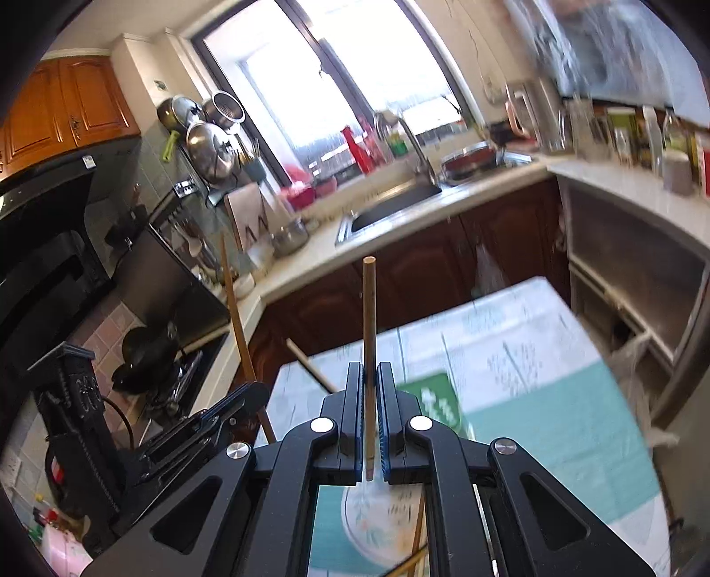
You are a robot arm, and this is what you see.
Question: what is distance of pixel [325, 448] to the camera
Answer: About 7.8 cm.

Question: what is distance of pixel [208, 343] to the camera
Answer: About 97.8 cm.

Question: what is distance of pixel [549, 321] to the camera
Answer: About 42.8 cm.

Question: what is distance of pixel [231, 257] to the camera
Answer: About 114.0 cm.

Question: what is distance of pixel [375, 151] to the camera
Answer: About 128.4 cm.

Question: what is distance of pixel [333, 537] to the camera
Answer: About 32.1 cm.

